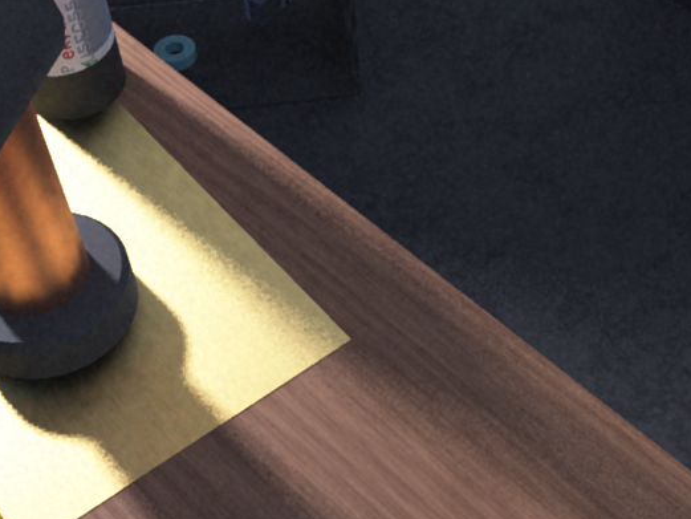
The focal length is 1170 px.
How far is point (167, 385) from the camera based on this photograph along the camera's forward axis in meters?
0.69

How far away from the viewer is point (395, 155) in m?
1.81

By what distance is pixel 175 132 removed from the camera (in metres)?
0.83

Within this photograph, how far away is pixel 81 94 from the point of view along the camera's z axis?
2.736ft

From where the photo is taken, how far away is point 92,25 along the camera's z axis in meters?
0.81

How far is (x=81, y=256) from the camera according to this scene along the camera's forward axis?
694 mm

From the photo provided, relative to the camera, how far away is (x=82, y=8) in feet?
2.60

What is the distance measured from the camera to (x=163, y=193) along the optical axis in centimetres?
79.5

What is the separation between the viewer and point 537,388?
67.7 cm

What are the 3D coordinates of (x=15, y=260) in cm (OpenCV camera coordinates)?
(-18.1, 0.1, 65.2)
